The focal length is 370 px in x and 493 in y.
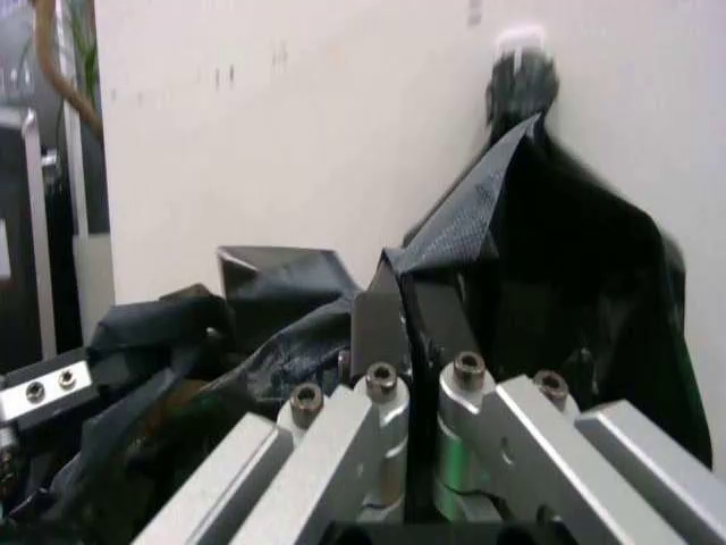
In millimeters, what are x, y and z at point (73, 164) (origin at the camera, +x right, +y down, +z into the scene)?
(-975, -279, 1253)

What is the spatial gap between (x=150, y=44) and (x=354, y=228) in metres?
0.452

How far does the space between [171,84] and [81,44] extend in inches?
32.51

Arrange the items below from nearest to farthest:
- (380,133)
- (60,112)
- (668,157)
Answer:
1. (668,157)
2. (380,133)
3. (60,112)

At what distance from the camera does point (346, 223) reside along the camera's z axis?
523mm

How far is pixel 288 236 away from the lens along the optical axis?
56.0 cm

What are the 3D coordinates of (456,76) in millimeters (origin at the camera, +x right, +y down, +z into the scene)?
(119, -179, 450)

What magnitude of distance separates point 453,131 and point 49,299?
3.531ft

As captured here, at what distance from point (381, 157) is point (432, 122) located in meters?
0.074

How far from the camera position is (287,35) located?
1.760 feet

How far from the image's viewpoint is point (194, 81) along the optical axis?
0.611 meters

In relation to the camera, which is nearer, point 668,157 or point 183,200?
point 668,157

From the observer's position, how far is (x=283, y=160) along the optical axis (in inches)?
21.88

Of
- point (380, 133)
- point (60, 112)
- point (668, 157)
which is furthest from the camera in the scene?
point (60, 112)

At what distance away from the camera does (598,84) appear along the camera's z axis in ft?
1.270

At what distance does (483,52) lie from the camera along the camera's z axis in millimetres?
435

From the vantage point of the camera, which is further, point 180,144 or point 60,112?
point 60,112

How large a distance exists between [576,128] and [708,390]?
9.43 inches

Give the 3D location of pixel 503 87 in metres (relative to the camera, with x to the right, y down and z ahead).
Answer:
(0.155, -0.149, 0.396)

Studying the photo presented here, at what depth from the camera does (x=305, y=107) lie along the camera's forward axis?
535 millimetres

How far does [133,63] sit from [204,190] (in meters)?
0.237

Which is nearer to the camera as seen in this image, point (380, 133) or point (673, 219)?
point (673, 219)

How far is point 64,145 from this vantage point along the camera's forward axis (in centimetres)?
125.7
